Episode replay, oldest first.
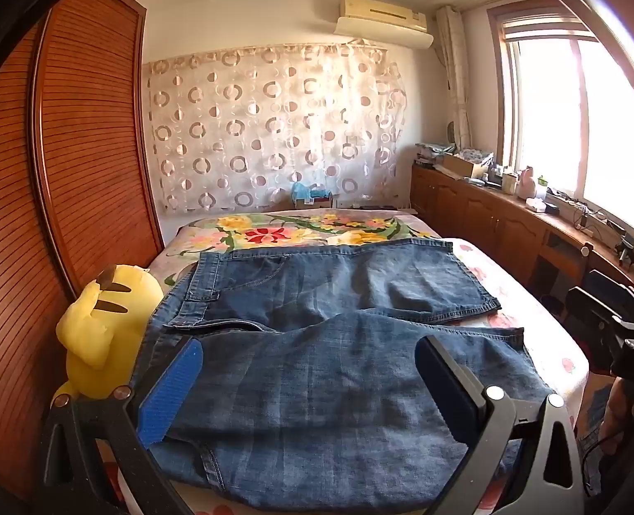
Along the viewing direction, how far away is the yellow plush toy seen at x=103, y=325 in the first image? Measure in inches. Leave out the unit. 15.5
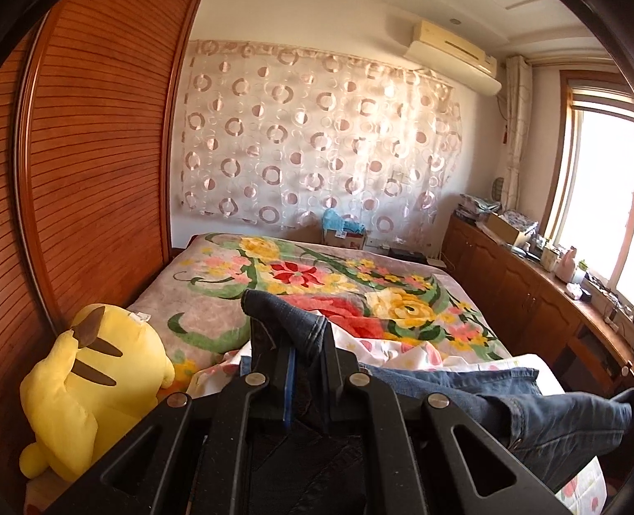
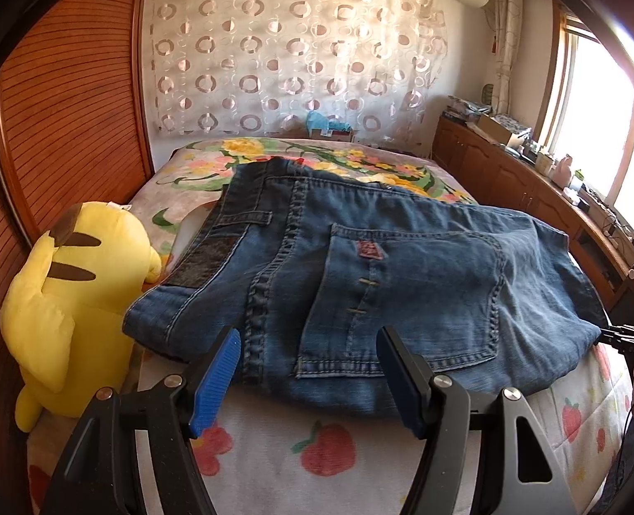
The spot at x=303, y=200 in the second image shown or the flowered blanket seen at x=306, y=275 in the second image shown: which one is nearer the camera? flowered blanket seen at x=306, y=275 in the second image shown
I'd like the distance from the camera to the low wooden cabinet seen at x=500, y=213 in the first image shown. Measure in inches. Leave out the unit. 49.3
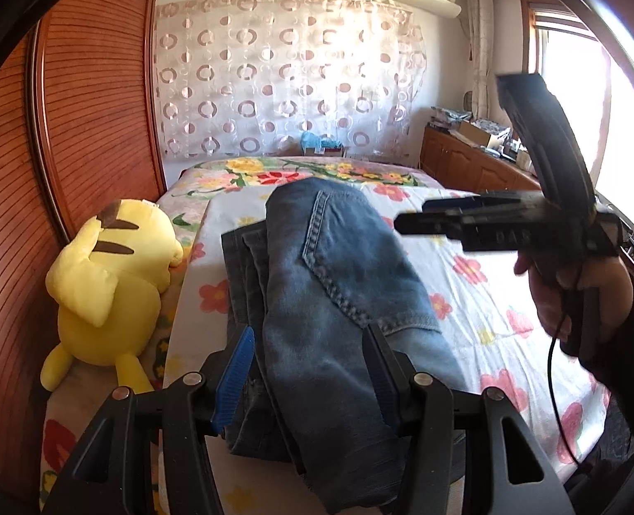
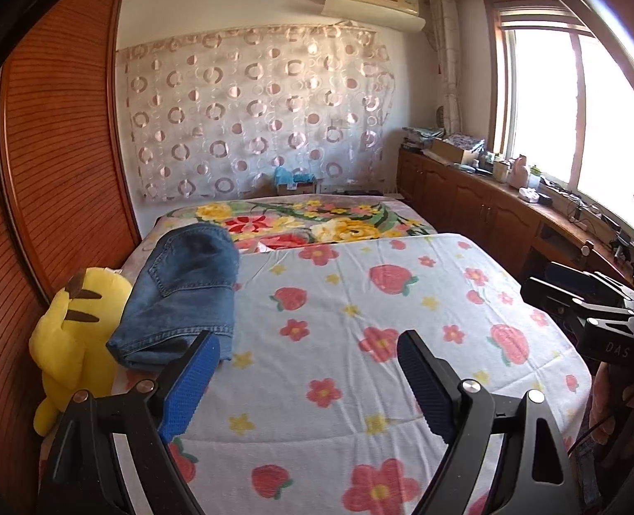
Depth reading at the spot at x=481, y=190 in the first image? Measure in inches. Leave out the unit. 54.7
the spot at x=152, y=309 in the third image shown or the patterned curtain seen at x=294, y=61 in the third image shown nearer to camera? spot at x=152, y=309 in the third image shown
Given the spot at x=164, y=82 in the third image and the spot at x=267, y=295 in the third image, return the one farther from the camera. spot at x=164, y=82 in the third image
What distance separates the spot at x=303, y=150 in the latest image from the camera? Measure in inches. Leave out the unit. 75.6
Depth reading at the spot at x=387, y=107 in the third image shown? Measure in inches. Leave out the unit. 64.9
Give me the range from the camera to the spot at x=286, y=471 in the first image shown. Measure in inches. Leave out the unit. 6.1
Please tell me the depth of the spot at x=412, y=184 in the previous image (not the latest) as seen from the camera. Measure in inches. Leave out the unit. 49.6
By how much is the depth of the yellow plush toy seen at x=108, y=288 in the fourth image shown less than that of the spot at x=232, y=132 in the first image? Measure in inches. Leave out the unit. 57.1
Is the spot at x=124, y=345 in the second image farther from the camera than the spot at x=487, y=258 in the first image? no
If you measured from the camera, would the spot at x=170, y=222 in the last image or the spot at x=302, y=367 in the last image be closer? spot at x=302, y=367 in the last image
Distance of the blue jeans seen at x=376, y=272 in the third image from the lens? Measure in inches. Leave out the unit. 5.9
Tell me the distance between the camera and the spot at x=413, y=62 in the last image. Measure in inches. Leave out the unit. 65.4
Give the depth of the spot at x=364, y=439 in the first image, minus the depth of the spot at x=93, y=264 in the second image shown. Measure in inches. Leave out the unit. -12.5
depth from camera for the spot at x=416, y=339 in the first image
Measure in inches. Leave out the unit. 10.1
